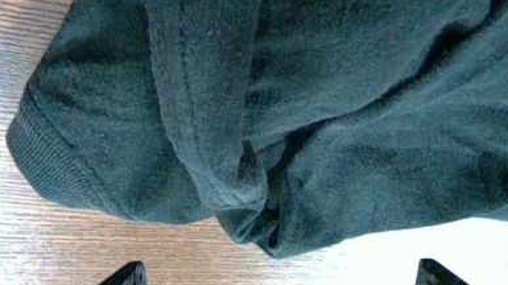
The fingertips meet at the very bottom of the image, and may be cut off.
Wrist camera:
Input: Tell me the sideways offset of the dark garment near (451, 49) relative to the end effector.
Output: 5.8 cm right
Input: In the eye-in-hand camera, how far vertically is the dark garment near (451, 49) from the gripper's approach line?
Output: 3.3 cm up
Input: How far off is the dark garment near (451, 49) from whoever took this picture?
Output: 14.6 cm
